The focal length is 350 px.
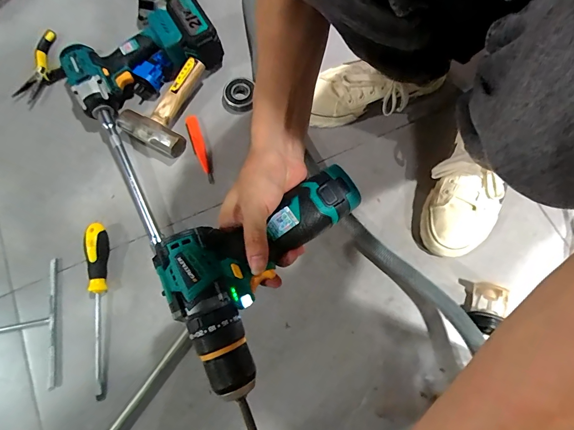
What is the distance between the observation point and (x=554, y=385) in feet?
0.705

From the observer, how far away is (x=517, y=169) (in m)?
0.204

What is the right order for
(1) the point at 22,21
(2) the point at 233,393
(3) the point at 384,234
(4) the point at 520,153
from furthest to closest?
(1) the point at 22,21 → (3) the point at 384,234 → (2) the point at 233,393 → (4) the point at 520,153

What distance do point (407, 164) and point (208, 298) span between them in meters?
0.410

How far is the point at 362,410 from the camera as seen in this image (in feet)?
1.543

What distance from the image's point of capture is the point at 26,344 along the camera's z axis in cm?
50.5

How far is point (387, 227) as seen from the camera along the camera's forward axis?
535mm

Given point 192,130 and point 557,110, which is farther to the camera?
point 192,130

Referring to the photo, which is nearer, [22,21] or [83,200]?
[83,200]

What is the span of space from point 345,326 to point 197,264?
0.930 ft

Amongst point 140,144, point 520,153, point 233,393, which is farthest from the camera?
point 140,144

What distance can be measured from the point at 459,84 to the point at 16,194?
781mm

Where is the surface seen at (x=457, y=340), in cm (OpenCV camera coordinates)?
(24.1, 17.7, 48.7)

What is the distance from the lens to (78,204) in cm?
56.3

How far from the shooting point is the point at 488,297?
48.3 cm

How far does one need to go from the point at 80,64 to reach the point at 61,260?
31.9cm

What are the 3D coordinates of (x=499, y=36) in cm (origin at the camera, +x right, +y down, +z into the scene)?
(13.4, -11.3, 21.7)

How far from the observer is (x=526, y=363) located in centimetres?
22.8

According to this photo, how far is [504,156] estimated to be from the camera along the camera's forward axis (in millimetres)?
205

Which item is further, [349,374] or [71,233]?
[71,233]

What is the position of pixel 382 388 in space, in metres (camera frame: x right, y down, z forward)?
(0.132, 0.240, 0.476)

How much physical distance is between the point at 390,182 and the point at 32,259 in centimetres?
57.0

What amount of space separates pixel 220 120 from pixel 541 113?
50.5cm
